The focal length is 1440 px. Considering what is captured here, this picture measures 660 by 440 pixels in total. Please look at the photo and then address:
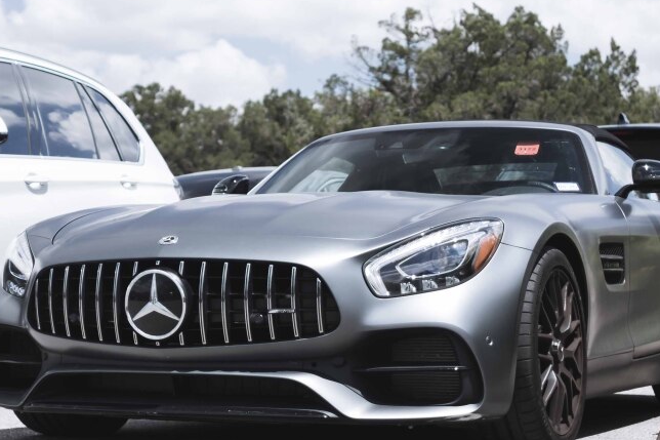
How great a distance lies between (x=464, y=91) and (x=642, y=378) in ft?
227

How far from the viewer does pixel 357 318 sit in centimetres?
492

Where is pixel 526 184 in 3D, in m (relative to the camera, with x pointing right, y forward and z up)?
(0.85, 6.37, 0.16)

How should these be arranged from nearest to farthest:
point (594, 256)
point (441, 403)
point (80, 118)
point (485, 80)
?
point (441, 403) < point (594, 256) < point (80, 118) < point (485, 80)

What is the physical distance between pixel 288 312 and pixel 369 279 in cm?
30

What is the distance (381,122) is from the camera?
243ft

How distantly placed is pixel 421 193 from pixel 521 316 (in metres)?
1.10

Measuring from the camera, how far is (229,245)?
5.17 metres

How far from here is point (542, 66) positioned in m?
76.7

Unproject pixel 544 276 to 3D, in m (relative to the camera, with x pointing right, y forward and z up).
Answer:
(0.78, 5.30, -0.20)

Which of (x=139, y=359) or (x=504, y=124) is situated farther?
(x=504, y=124)

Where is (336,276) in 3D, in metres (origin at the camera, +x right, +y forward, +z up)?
(0.02, 4.97, -0.19)

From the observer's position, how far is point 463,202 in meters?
5.56

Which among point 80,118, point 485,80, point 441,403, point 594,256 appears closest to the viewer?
point 441,403

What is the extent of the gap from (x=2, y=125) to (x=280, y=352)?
2649mm

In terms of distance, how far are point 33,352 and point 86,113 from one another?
3.31m

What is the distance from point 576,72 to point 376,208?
2983 inches

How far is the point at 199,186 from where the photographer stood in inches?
682

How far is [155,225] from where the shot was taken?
217 inches

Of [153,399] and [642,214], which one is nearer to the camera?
[153,399]

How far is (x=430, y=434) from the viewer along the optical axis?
20.0 feet

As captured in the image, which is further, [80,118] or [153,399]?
[80,118]

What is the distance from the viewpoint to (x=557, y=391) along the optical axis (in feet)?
17.9
